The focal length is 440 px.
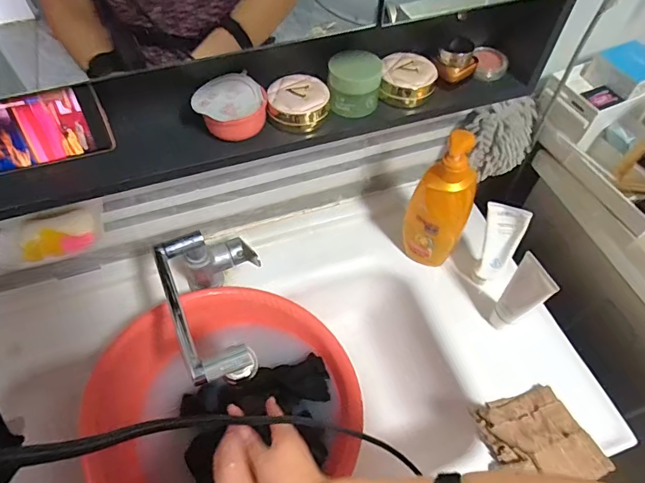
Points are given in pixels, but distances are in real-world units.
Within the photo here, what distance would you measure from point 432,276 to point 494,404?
0.739 ft

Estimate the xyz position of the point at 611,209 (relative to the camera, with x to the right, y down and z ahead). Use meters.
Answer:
(0.417, -0.046, 0.635)

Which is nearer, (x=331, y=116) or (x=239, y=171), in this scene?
(x=331, y=116)

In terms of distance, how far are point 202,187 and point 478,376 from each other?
0.534m

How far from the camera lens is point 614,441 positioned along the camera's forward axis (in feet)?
1.957

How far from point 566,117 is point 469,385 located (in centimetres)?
44.5

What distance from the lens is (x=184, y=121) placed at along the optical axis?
0.533 meters

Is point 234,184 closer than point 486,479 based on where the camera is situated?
No

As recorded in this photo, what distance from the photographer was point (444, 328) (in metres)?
0.757

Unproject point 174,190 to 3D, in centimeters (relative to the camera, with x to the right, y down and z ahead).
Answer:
(-21.0, -7.3, 62.6)

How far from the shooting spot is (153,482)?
23.25 inches

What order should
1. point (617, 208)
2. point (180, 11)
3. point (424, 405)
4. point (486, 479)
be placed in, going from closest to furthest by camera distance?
point (486, 479), point (617, 208), point (424, 405), point (180, 11)

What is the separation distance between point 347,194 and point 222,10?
1.318 feet

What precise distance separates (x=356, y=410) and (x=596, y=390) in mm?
339

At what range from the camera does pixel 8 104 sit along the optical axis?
0.438 m

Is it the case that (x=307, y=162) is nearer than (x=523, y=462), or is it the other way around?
(x=523, y=462)

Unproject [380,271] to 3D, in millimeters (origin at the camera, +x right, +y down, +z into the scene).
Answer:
(104, 53, 784)

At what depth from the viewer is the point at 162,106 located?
518 mm

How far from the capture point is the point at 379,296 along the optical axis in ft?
2.530

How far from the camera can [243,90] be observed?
0.488 meters

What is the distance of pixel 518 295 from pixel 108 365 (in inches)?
21.85

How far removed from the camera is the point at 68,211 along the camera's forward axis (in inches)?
22.92

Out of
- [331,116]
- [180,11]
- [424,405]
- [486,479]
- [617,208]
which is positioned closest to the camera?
[486,479]
